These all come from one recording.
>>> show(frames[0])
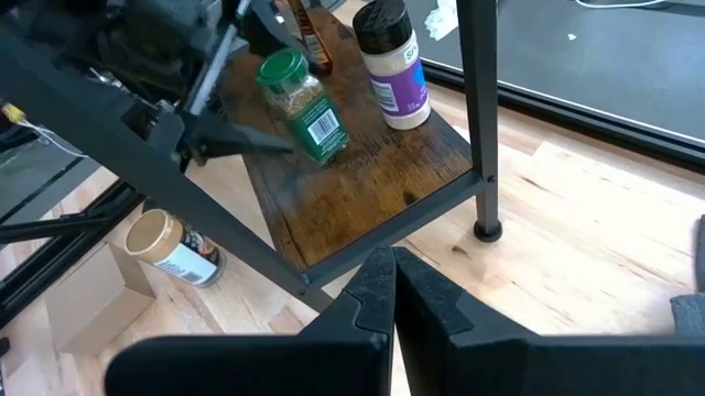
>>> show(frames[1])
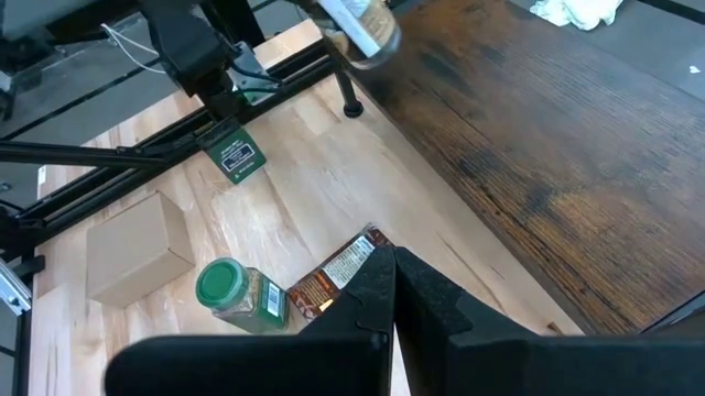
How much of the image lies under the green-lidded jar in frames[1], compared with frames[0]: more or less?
less
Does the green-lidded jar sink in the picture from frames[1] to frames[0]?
no
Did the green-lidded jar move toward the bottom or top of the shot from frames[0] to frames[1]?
bottom
